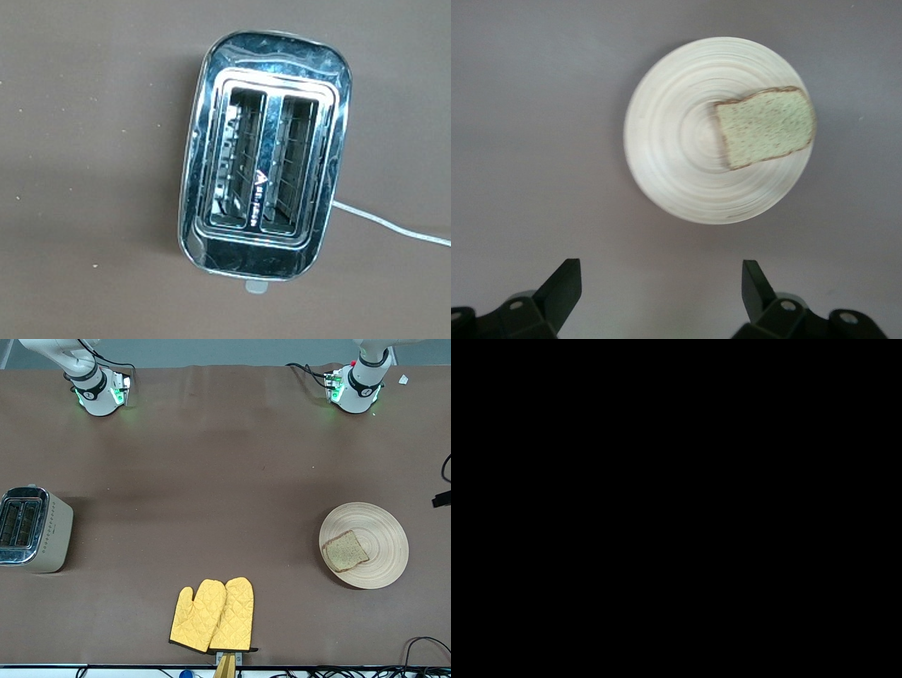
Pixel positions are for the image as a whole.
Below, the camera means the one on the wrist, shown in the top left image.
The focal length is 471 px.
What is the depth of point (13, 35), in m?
0.61
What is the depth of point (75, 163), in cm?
63.7
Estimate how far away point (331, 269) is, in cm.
66.7
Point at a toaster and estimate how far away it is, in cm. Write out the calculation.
Position in the image: (266, 168)
Opposite edges: (241, 276), (284, 33)
Apparent size = √((284 - 241)² + (276 - 33)²) = 247 px
Physical size ≈ 24.1 cm
Distance = focal length × physical size / apparent size = 471 × 24.1 / 247 = 46.0 cm
